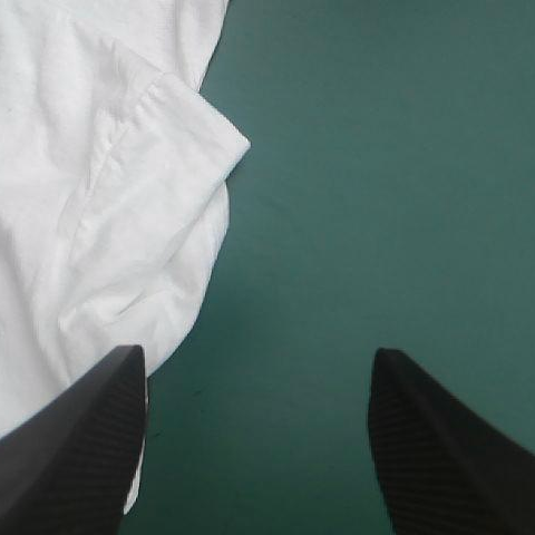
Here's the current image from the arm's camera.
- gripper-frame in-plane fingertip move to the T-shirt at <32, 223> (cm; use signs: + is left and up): 11.9, -2.2
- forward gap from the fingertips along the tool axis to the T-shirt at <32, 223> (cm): 17.6
